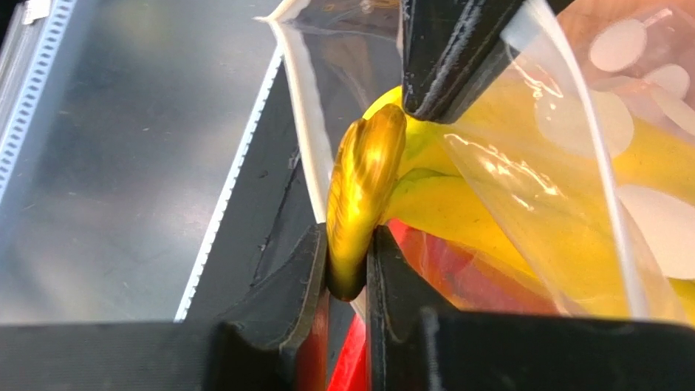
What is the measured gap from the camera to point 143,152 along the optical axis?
0.502 m

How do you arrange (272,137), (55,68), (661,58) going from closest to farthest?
(661,58) < (272,137) < (55,68)

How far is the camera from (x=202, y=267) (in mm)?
443

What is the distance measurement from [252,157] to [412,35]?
32.9 centimetres

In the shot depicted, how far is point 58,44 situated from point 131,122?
19.4 centimetres

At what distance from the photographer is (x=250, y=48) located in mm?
458

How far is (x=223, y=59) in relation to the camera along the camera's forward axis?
0.472m

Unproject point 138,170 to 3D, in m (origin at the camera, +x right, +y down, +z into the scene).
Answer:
(-0.221, -0.027, 0.501)

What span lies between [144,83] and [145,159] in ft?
0.287

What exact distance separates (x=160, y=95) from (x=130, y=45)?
0.090 m

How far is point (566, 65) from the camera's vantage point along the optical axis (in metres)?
0.092

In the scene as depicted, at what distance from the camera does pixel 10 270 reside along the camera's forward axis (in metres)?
0.575

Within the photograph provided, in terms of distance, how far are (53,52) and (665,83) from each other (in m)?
0.665

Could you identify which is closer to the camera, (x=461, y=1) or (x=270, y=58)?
(x=461, y=1)

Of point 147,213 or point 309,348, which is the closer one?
point 309,348

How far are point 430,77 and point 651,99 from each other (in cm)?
26.6

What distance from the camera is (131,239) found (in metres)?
0.490

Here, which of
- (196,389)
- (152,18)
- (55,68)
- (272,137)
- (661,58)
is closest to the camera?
(196,389)

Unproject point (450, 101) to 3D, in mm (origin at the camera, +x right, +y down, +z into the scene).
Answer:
(27, -24, 123)

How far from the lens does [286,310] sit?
3.27 inches

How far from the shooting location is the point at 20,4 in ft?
2.131

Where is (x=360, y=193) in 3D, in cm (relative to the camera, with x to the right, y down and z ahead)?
(0.3, -0.1, 11.1)

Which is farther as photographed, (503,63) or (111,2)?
(111,2)
